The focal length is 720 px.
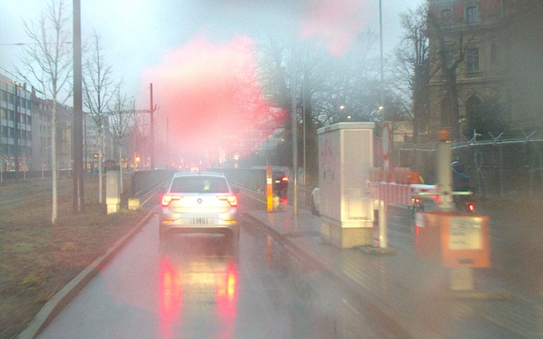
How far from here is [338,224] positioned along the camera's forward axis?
1370 centimetres

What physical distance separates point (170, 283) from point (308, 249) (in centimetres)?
294

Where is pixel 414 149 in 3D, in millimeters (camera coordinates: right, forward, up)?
(1959, 10087, 258)

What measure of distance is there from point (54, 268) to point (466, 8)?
740 cm

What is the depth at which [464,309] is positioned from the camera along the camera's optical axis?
773 centimetres

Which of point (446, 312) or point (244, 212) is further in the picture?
point (244, 212)

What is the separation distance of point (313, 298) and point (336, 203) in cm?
173

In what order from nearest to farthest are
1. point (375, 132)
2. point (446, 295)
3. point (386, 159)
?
point (446, 295) < point (386, 159) < point (375, 132)

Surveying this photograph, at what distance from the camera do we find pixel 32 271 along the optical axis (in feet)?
32.7

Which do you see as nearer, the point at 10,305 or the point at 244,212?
the point at 10,305

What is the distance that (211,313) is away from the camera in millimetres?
14099

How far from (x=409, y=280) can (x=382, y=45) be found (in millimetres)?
3503

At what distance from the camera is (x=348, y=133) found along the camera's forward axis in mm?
12914

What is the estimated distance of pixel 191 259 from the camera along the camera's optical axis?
14161 millimetres

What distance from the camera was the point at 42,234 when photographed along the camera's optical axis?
51.7ft

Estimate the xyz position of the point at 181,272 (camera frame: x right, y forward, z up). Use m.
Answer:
(-1.76, 14.10, -1.92)

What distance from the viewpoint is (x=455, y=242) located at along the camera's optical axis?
7974 mm

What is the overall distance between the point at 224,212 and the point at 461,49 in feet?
33.1

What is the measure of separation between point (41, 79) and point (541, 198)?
16418 millimetres

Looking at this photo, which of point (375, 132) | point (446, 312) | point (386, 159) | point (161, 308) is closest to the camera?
point (446, 312)

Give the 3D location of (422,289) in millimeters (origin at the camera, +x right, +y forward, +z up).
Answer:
(1662, 8140, -1263)

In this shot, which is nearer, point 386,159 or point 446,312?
point 446,312

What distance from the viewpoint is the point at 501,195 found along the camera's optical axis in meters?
4.43
